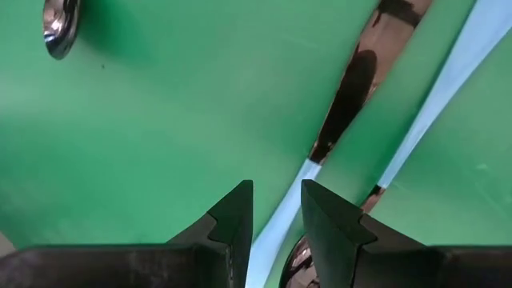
In the tool frame, the up-or-down offset from the tool line to the spoon at pixel 61,11 is 3.0 inches up.
